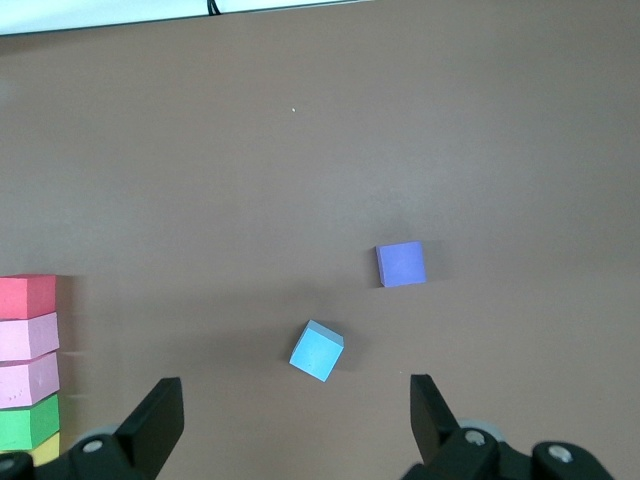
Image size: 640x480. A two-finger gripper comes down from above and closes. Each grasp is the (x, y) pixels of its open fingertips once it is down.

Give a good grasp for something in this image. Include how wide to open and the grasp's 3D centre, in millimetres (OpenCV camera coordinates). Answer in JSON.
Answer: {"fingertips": [[293, 336], [340, 360]], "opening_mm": 82, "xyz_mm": [-8, 164, 592]}

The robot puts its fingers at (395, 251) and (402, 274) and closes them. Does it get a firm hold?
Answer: No

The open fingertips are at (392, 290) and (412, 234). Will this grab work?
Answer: Yes

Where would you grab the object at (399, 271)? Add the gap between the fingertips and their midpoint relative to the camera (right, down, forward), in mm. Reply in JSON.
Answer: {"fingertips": [[372, 266], [425, 258]], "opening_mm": 80, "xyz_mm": [116, 32, 583]}

